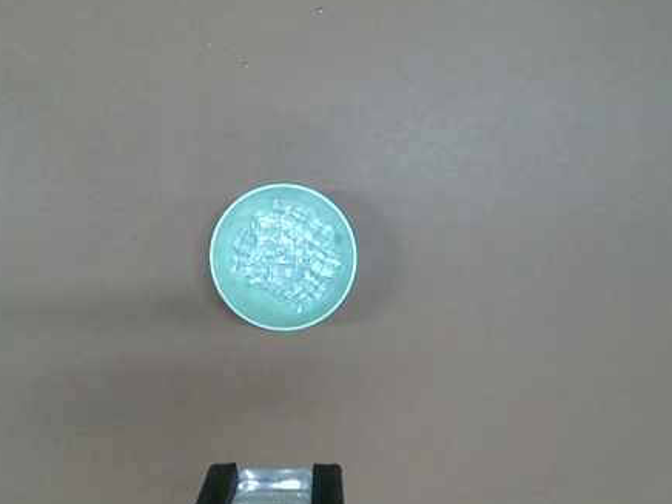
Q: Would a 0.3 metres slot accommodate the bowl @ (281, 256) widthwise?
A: yes
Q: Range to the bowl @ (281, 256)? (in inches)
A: Roughly 22.5 inches.
